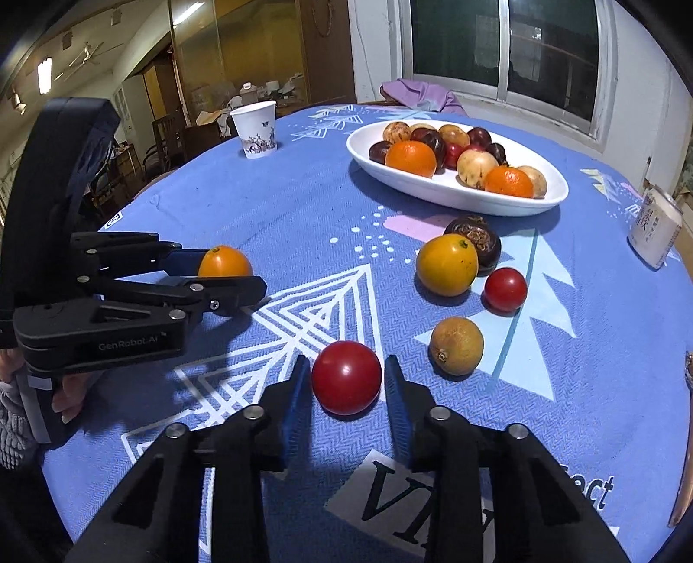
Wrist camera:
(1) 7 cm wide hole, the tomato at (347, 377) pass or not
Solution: Yes
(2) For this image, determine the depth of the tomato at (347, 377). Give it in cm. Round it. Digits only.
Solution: 10
